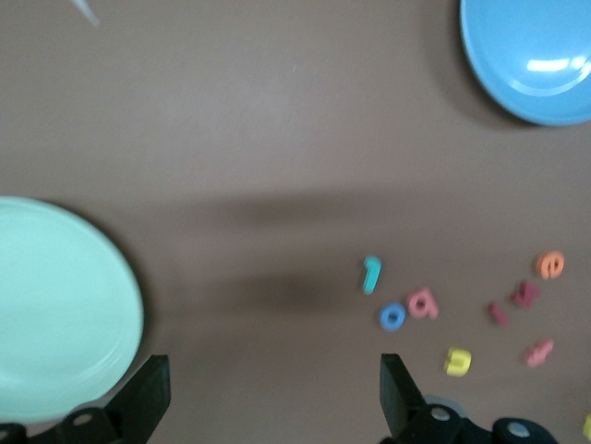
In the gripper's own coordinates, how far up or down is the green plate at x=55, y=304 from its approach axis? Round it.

Down by 0.02 meters.

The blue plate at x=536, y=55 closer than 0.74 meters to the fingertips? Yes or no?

Yes.

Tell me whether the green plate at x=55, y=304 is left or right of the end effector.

Left.

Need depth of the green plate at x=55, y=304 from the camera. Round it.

About 0.32 meters.

